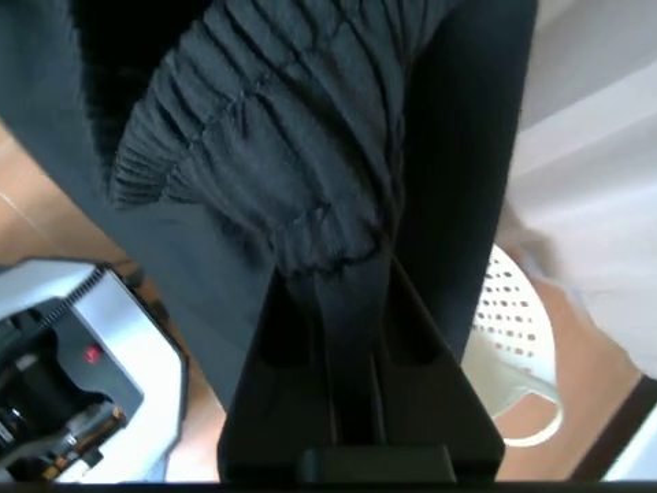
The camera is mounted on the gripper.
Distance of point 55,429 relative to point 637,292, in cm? 125.9 cm
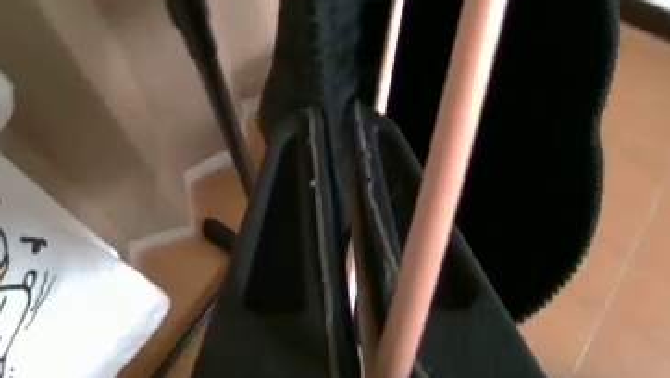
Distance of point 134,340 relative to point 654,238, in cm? 101.8 cm
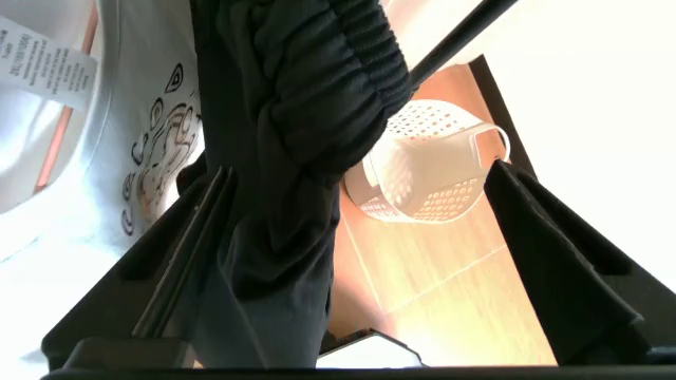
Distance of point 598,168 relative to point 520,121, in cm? 35.2 cm
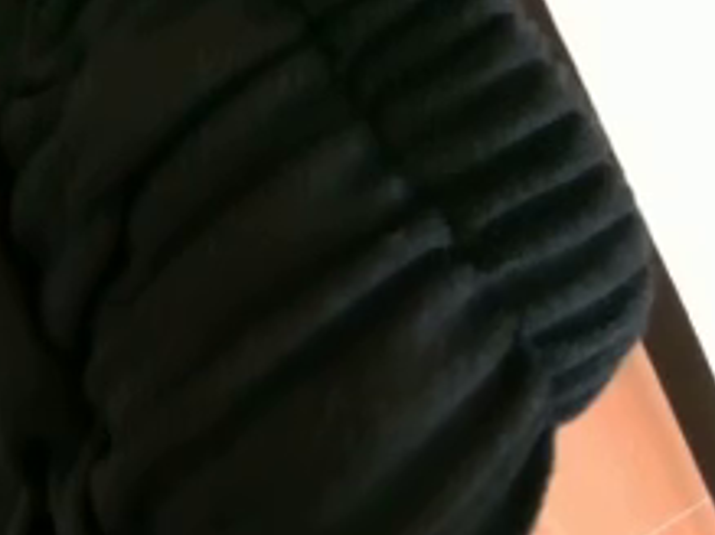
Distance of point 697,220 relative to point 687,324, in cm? 15.7 cm
